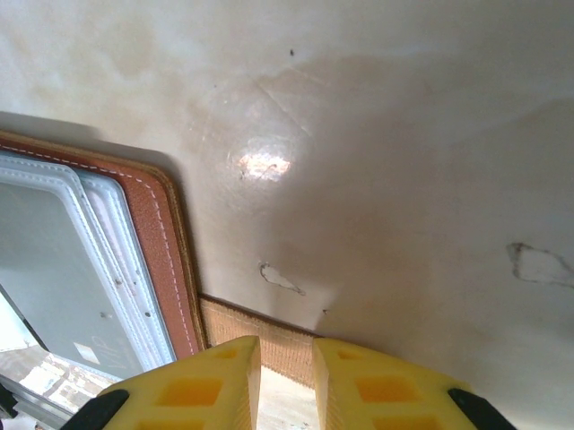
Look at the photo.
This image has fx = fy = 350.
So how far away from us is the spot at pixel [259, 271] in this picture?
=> 8cm.
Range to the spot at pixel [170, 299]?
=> 10cm.
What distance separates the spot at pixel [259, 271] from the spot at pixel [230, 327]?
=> 3cm.
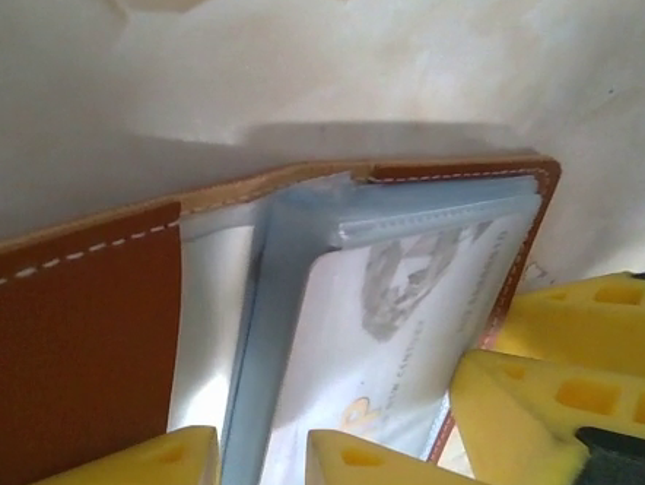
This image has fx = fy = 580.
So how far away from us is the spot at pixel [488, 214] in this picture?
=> 11cm.
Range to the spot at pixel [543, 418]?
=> 11cm.
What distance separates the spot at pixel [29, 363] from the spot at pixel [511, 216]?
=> 9cm.
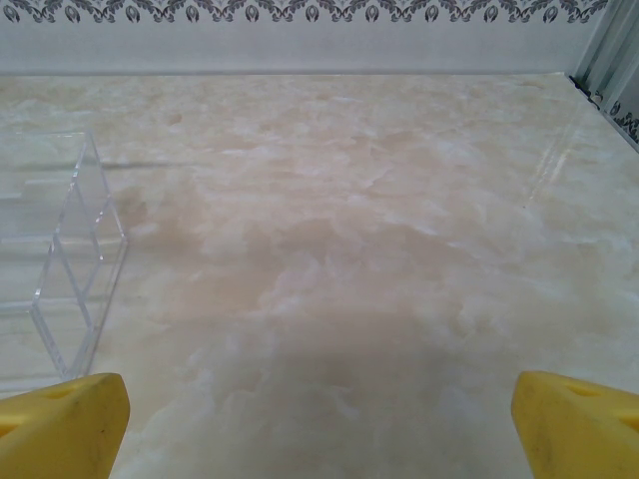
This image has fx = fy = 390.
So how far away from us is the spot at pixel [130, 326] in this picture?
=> 20cm.
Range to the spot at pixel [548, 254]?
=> 23cm.
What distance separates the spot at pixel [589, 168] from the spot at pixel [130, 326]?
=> 33cm.
